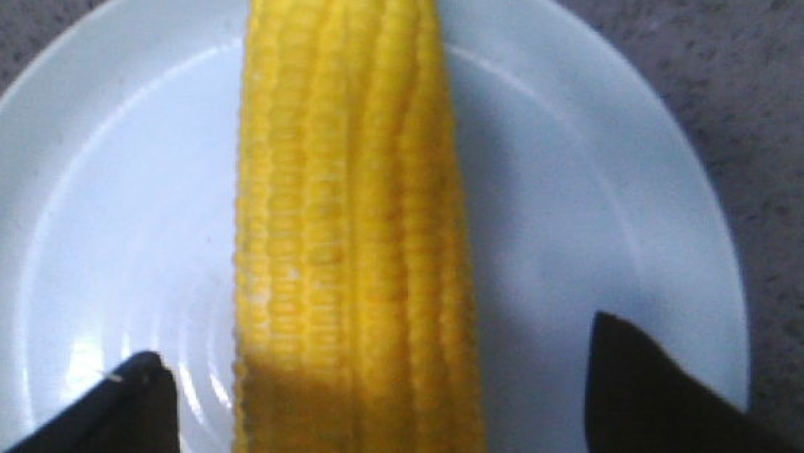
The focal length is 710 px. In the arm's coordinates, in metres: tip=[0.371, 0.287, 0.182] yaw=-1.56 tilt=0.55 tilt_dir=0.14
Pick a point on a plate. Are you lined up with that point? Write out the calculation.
Plate: pixel (102, 203)
Spot straight below the gripper: (393, 395)
Gap right in the image ~ -0.075 m
Gap up in the image ~ 0.043 m
Image right, in the arm's axes = (cos(yaw), sin(yaw)) = (cos(-1.56), sin(-1.56)) = (0.011, -1.000)
Image up, in the arm's axes = (-sin(yaw), cos(yaw)) = (1.000, 0.011)
Move = gap right * image right + gap up * image up = -0.075 * (0.011, -1.000) + 0.043 * (1.000, 0.011) = (0.042, 0.075) m
Target = tip + move = (0.371, 0.287) + (0.042, 0.075) = (0.413, 0.362) m
Length of the move = sqrt(0.042**2 + 0.075**2) = 0.086 m
Lined up (within 0.02 m)? 0.086 >= 0.02, so no
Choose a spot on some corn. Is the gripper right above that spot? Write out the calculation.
Corn: pixel (350, 234)
Spot straight below the gripper: (393, 395)
Gap right in the image ~ -0.007 m
Gap up in the image ~ 0.027 m
Image right, in the arm's axes = (cos(yaw), sin(yaw)) = (cos(-1.56), sin(-1.56)) = (0.011, -1.000)
Image up, in the arm's axes = (-sin(yaw), cos(yaw)) = (1.000, 0.011)
Move = gap right * image right + gap up * image up = -0.007 * (0.011, -1.000) + 0.027 * (1.000, 0.011) = (0.027, 0.007) m
Target = tip + move = (0.371, 0.287) + (0.027, 0.007) = (0.398, 0.294) m
Length of the move = sqrt(0.027**2 + 0.007**2) = 0.028 m
Lined up (within 0.02 m)? 0.028 >= 0.02, so no
